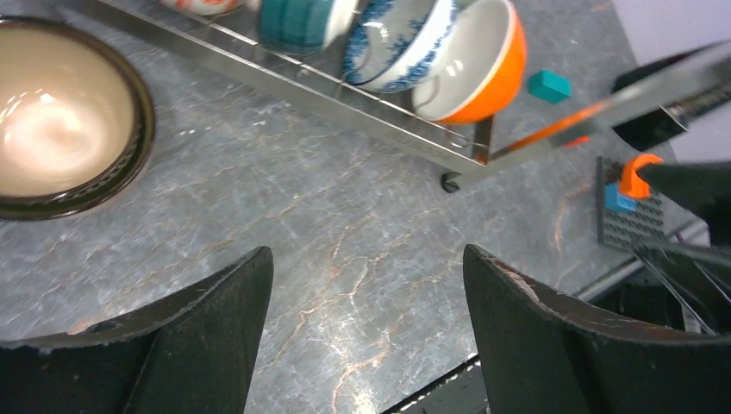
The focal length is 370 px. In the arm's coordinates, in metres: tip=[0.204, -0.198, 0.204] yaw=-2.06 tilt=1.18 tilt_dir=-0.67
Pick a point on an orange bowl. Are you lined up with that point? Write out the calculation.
Orange bowl: pixel (473, 86)
Where the gripper would land if lowered vertically: (280, 283)
Gap right in the image ≈ 0.121 m
Gap up in the image ≈ 0.146 m
Image right, in the arm's axes = (cos(yaw), sin(yaw)) = (cos(-2.06), sin(-2.06)) = (-0.470, -0.883)
Image up, in the arm's axes = (-sin(yaw), cos(yaw)) = (0.883, -0.470)
Move = gap right × image right + gap up × image up = 0.121 × (-0.470, -0.883) + 0.146 × (0.883, -0.470) = (0.072, -0.175) m
New position = tip + move = (0.204, -0.198) + (0.072, -0.175) = (0.276, -0.373) m
Length of the move = √(0.072² + (-0.175)²) = 0.189 m
Lined up (within 0.02 m)? 0.189 ≥ 0.02, so no
